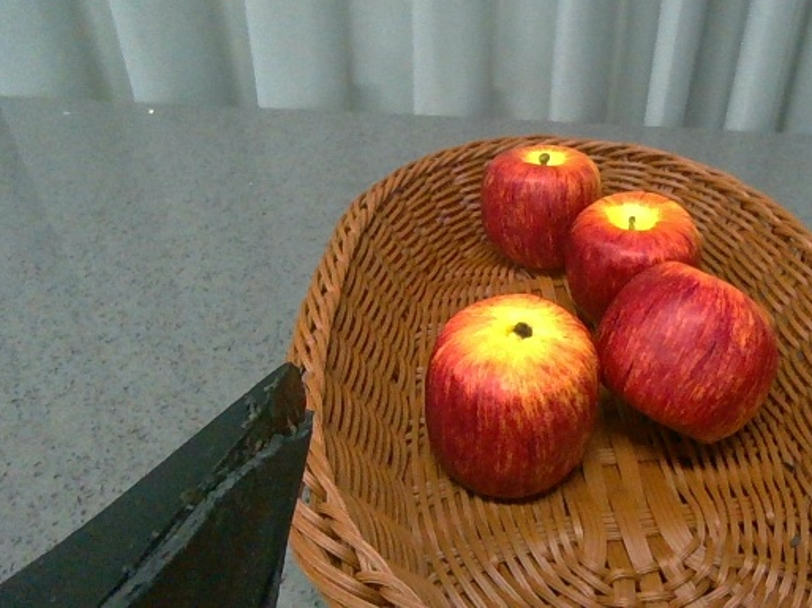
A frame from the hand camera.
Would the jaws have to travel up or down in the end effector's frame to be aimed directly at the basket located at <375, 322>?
down

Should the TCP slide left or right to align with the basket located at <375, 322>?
left

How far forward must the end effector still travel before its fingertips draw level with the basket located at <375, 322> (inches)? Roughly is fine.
around 6 inches

